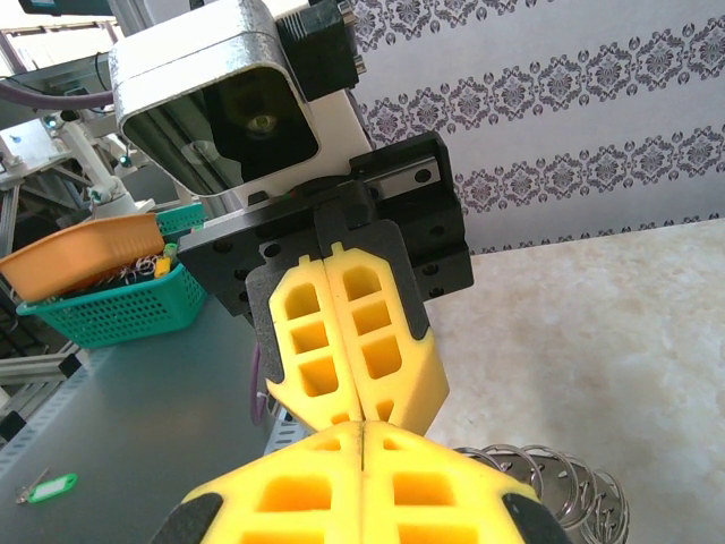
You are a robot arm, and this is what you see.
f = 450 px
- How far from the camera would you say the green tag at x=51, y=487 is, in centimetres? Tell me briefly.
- The z-distance from the camera to the green tag at x=51, y=487 is 47.7 cm.
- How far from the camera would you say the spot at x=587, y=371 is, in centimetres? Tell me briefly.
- The z-distance from the camera to the spot at x=587, y=371 is 43.3 cm.
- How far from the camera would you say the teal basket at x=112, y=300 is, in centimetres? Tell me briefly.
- The z-distance from the camera to the teal basket at x=112, y=300 is 64.1 cm.
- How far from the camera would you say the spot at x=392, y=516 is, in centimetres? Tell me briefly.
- The z-distance from the camera to the spot at x=392, y=516 is 5.8 cm.
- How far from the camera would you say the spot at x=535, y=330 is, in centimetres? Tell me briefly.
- The z-distance from the camera to the spot at x=535, y=330 is 49.9 cm.
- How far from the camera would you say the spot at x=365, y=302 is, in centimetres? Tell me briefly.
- The z-distance from the camera to the spot at x=365, y=302 is 13.2 cm.
